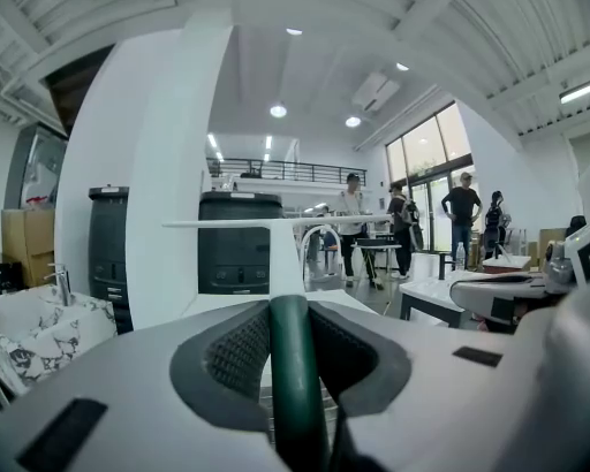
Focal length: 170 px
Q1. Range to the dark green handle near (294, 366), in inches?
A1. Approximately 3.1in.

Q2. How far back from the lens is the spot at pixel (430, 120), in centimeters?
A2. Approximately 421.4cm.

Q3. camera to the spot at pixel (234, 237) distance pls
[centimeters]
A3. Approximately 95.8cm.

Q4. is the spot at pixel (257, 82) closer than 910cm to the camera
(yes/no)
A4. Yes.

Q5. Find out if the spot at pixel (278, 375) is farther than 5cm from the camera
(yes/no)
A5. Yes.

